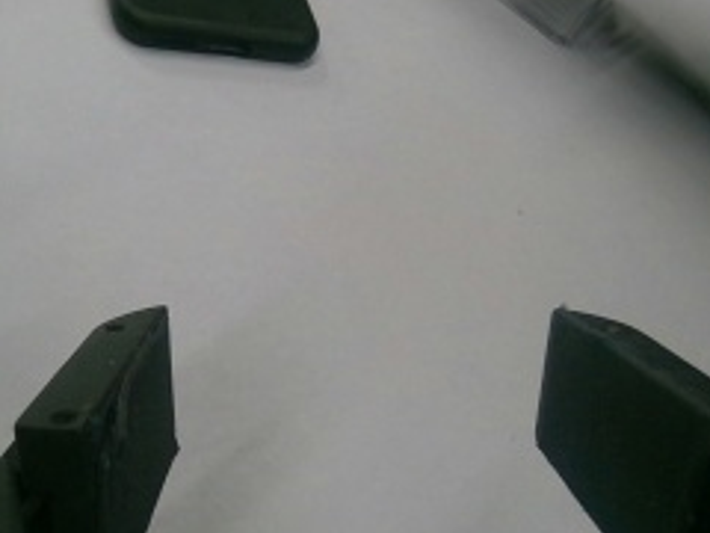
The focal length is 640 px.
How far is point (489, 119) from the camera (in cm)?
26.6
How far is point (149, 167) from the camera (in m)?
0.195
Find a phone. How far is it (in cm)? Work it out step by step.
Position in the image: (211, 25)
Endpoints: (116, 26), (318, 26)
Apparent size = 318 - 116 = 202 px
Real size ≈ 7.5 cm
Depth = focal length × real size / apparent size = 640 × 7.5 / 202 = 23.8 cm
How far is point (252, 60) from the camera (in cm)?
23.5
